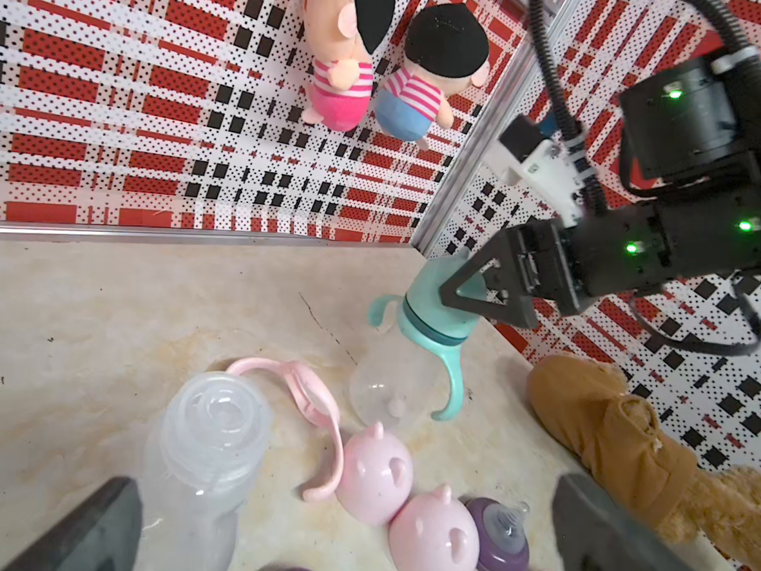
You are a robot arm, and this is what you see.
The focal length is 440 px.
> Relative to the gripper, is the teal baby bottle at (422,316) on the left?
no
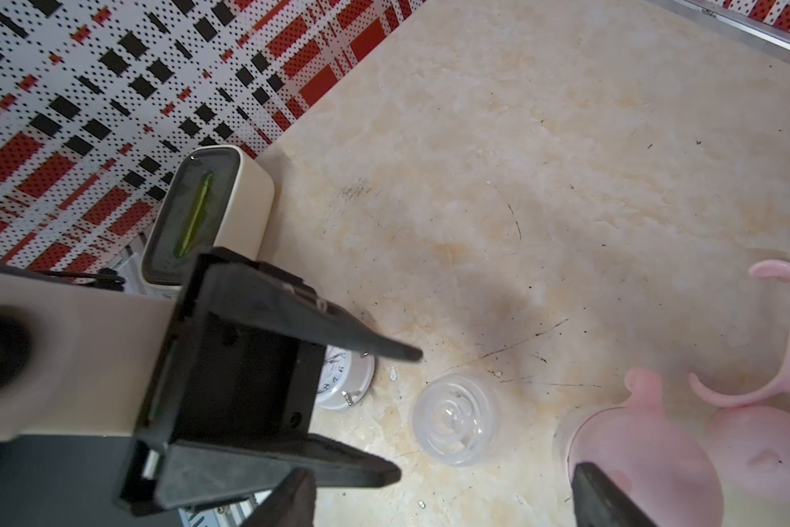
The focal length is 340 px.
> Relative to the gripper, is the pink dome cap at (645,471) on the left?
no
